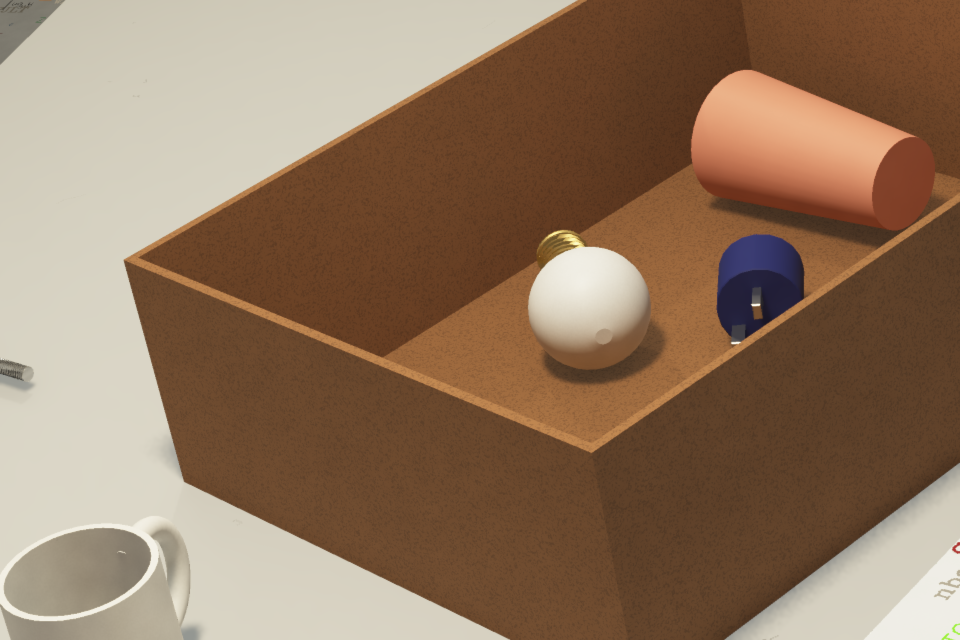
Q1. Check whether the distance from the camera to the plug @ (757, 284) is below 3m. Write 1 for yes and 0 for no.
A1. 1

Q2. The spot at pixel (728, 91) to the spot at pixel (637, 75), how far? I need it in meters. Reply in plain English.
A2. Measured in 3D, the distance from the spot at pixel (728, 91) to the spot at pixel (637, 75) is 0.06m.

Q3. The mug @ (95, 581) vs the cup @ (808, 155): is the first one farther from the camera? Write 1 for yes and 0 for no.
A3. 0

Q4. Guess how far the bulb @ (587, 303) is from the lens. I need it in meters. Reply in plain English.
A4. Measured from the camera, the bulb @ (587, 303) is 1.43m away.

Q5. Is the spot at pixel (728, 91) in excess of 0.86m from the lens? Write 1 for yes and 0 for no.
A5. 1

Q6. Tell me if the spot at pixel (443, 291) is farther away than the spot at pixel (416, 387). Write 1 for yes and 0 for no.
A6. 1

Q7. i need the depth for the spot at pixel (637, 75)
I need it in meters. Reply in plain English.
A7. The spot at pixel (637, 75) appears at a camera distance of 1.58m.

